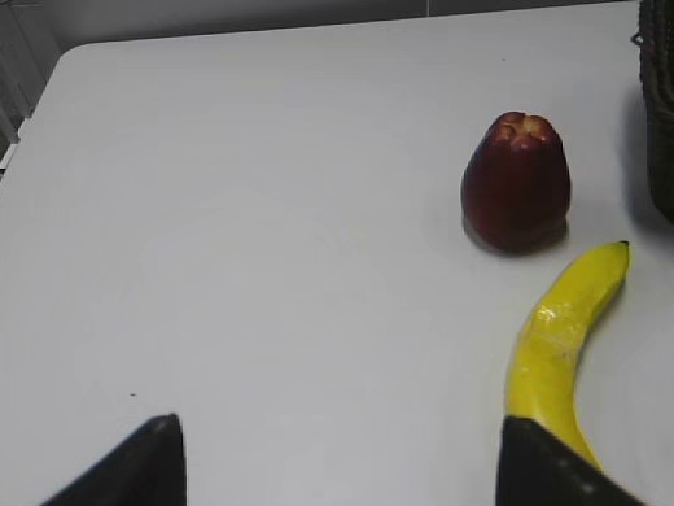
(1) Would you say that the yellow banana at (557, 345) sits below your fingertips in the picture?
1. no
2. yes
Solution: 1.
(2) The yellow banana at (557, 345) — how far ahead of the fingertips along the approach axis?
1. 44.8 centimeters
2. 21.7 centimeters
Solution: 2.
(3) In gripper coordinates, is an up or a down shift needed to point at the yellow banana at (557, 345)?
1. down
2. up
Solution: 1.
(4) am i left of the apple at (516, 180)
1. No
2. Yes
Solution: 2.
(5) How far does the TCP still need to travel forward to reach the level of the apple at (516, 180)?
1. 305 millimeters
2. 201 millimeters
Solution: 1.
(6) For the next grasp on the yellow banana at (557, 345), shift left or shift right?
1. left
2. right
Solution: 2.
